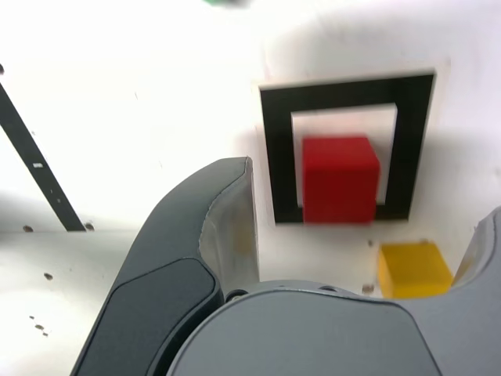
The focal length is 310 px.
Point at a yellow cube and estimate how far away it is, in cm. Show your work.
Position in the image: (412, 270)
Opposite edges: (378, 271), (447, 268)
Size in pixels = sqrt((447 - 378)^2 + (271 - 268)^2) = 69 px
Real size: about 4.8 cm
Depth = focal length * real size / size in pixels = 310 * 4.8 / 69 = 21.6 cm
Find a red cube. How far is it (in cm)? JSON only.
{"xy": [340, 164], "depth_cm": 16.4}
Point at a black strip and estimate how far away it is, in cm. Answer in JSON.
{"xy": [12, 124], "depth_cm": 21.8}
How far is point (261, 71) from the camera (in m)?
0.177
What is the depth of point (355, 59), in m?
0.167
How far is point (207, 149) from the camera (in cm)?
21.0
